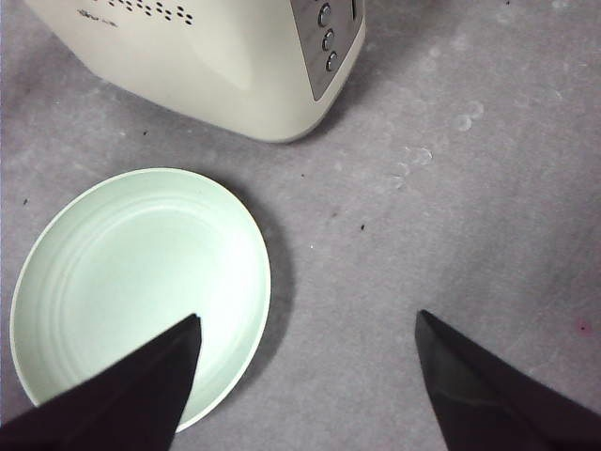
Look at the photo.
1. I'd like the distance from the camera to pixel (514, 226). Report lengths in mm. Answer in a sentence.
The picture puts pixel (514, 226) at a depth of 307 mm.
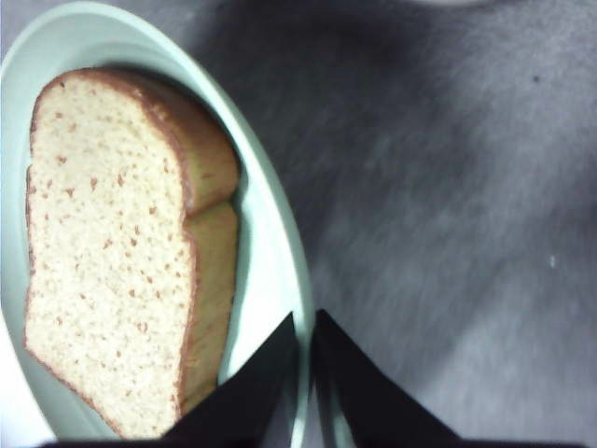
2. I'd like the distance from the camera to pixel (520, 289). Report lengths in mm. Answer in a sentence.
The picture puts pixel (520, 289) at a depth of 147 mm.
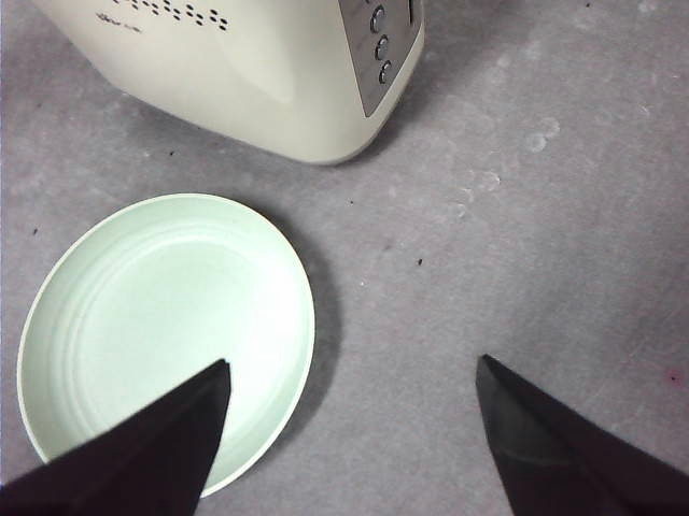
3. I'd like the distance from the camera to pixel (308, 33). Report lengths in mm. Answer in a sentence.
The picture puts pixel (308, 33) at a depth of 230 mm.
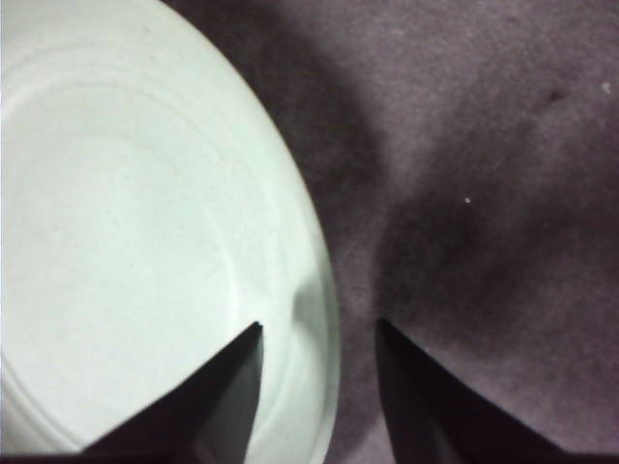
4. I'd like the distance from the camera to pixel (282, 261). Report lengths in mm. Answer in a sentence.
The picture puts pixel (282, 261) at a depth of 126 mm.
